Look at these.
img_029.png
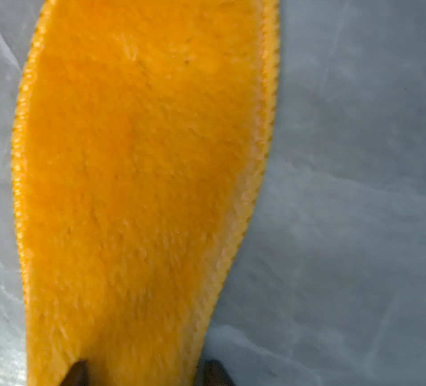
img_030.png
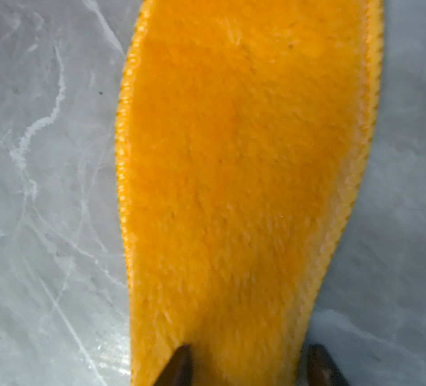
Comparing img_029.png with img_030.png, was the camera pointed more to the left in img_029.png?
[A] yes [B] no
[B] no
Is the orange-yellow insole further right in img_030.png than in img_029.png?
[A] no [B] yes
[B] yes
